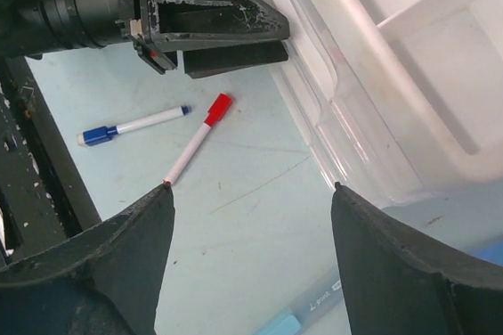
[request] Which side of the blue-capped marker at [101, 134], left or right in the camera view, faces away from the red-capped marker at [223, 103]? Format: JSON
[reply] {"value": "left"}
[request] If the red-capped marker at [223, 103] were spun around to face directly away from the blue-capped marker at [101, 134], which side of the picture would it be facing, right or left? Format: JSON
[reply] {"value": "right"}
